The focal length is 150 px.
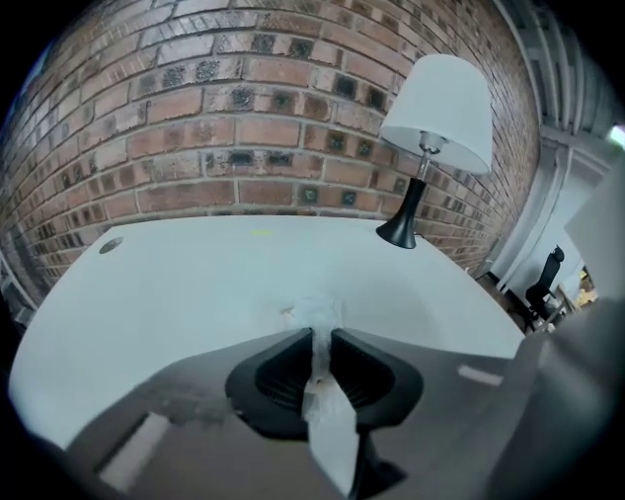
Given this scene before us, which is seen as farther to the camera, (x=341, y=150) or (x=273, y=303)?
(x=341, y=150)

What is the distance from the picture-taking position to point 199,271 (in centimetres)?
15.7

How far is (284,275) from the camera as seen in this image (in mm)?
175

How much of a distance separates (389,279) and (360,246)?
0.083m

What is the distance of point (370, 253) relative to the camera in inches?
9.56

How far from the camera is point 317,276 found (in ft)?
0.595

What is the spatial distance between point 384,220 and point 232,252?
1.347 ft

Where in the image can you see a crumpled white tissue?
(317, 315)

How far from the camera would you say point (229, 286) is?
149 mm

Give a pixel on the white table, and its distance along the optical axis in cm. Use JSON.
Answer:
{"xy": [195, 293], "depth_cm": 13.0}

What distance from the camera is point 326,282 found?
0.574 ft

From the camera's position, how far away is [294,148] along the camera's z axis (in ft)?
0.860

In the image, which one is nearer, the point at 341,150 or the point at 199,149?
the point at 199,149

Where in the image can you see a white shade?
(439, 95)

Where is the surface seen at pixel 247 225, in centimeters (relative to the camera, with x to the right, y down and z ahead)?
(-12.2, -4.6, 26.6)

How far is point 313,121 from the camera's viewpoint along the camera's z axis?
0.781 ft

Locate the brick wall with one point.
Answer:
[244, 96]

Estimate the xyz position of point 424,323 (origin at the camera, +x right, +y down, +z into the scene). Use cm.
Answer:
(12.6, 8.3, 13.4)

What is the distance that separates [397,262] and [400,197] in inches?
10.29

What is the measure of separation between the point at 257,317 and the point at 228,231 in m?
0.177

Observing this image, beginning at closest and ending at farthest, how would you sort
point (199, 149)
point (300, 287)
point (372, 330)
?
point (372, 330)
point (300, 287)
point (199, 149)
